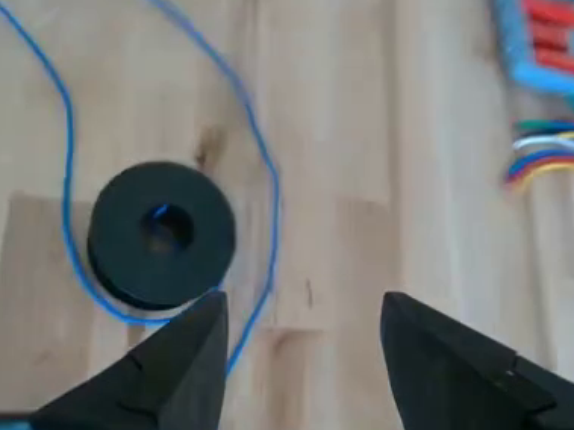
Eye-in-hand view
* **breadth of the black disc spool:** 2.6 inches
